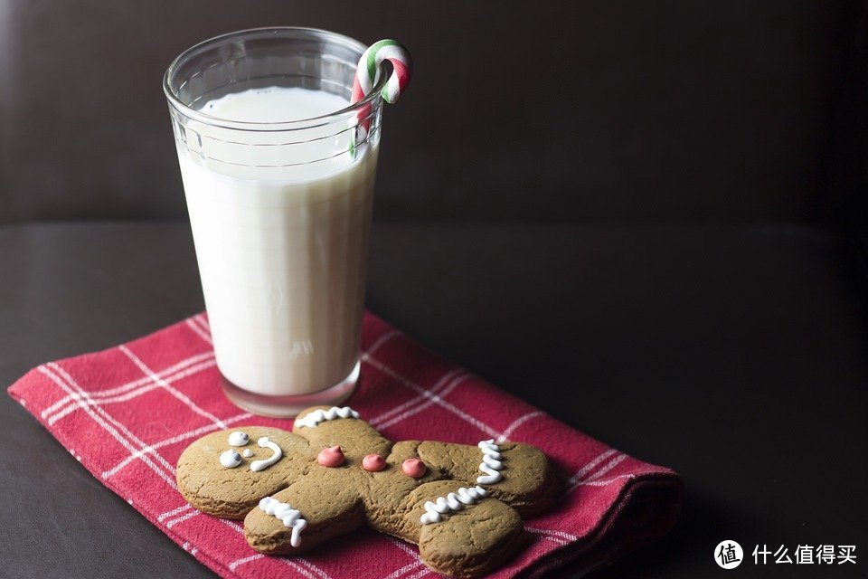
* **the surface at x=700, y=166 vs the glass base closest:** The glass base.
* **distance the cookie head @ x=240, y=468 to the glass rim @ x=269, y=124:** 13 cm.
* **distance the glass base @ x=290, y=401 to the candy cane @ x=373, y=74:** 15 cm.
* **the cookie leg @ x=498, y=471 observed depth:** 61 cm.
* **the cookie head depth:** 61 cm.
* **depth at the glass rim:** 60 cm.
